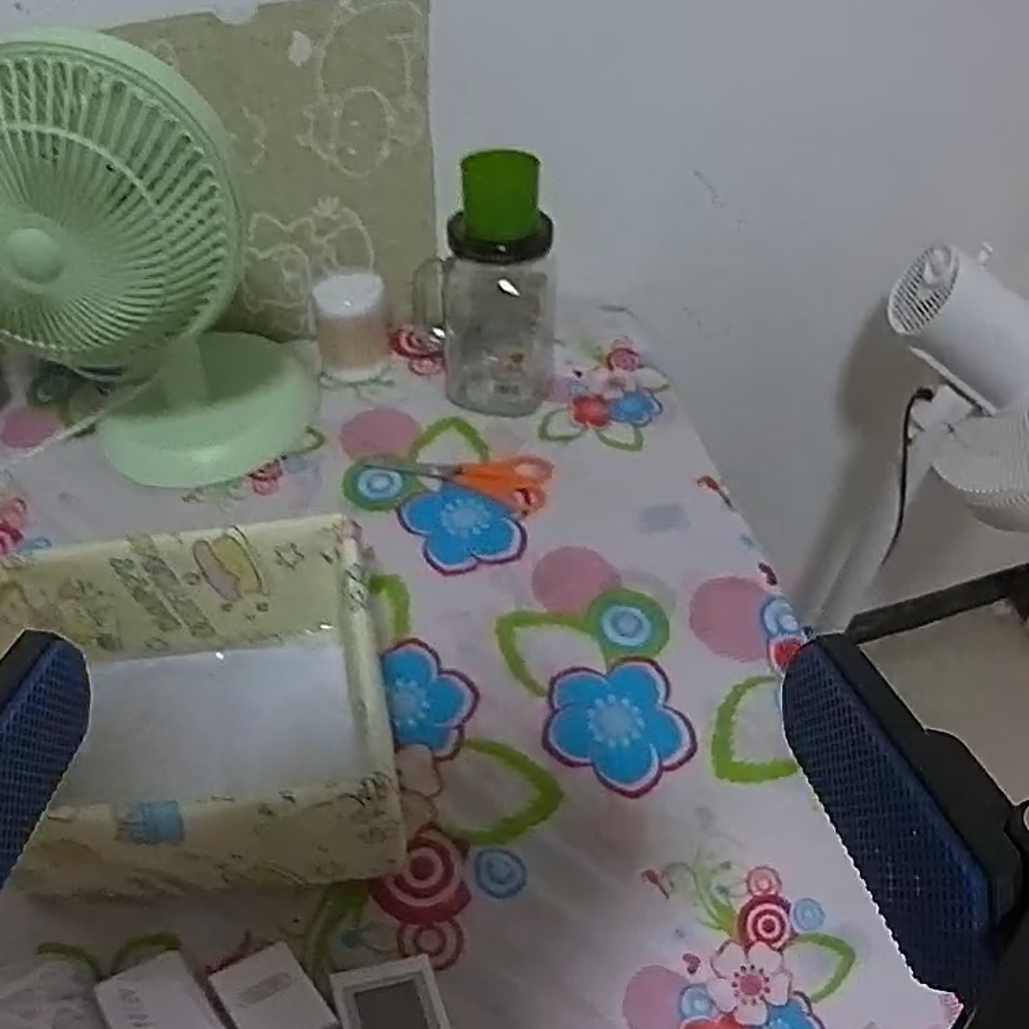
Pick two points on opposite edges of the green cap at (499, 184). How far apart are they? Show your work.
True size: about 6.2 cm
Edge pixels: (499, 148), (501, 243)
Size in the image = sqrt((501 - 499)^2 + (243 - 148)^2) = 95 px
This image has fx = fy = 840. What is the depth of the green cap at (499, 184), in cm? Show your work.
Depth = focal length * true size / size in the image = 840 * 6.2 / 95 = 54.8 cm
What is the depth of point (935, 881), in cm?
6.3
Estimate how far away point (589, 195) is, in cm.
68.0
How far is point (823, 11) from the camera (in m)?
0.598
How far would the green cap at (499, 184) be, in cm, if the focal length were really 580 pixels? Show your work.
Depth = focal length * true size / size in the image = 580 * 6.2 / 95 = 37.9 cm
